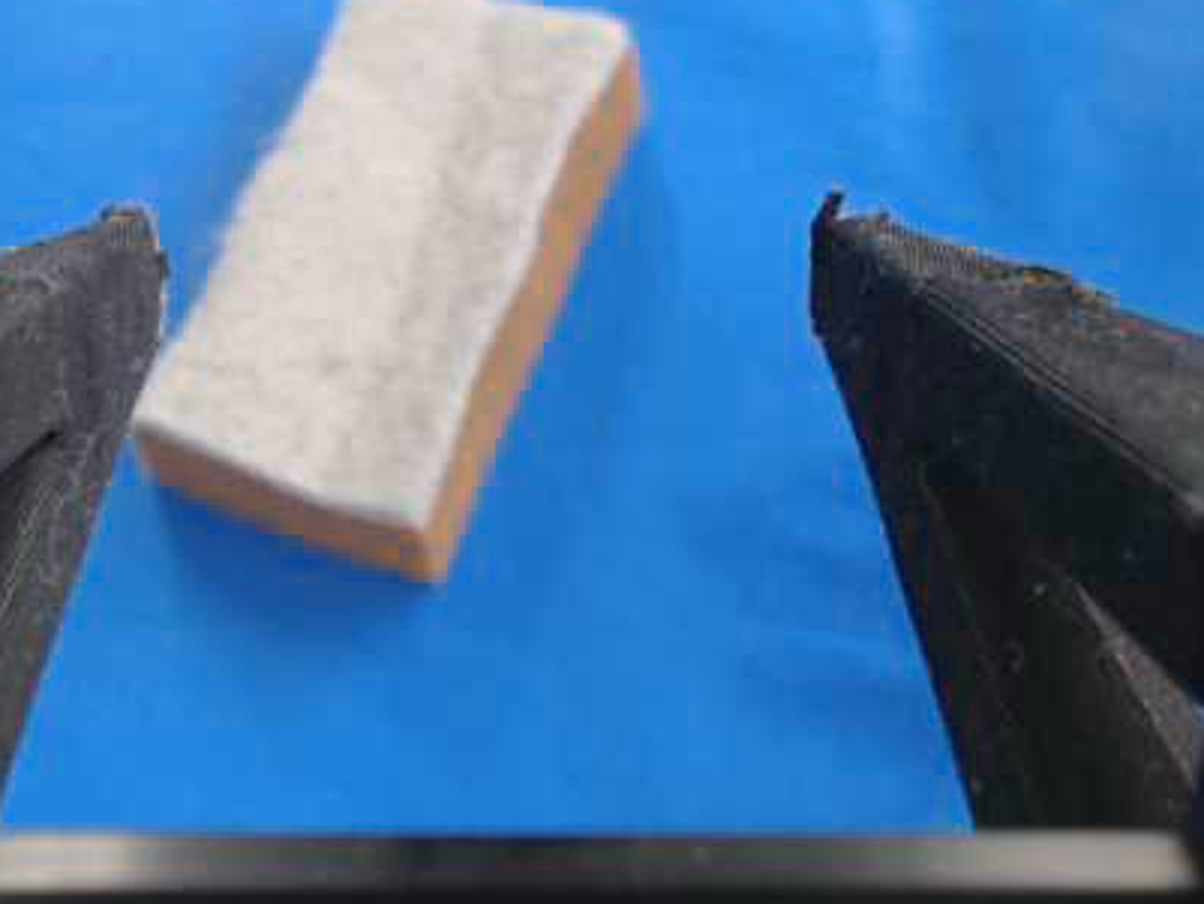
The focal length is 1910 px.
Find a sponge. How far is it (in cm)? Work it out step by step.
Position in the image: (394, 256)
Opposite edges: (240, 188), (552, 322)
Apparent size = sqrt((552 - 240)**2 + (322 - 188)**2) = 340 px
Physical size ~ 6.2 cm
Distance = focal length * physical size / apparent size = 1910 * 6.2 / 340 = 34.8 cm
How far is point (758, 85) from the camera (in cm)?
38.2
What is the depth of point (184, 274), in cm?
36.7
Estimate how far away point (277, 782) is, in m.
0.317
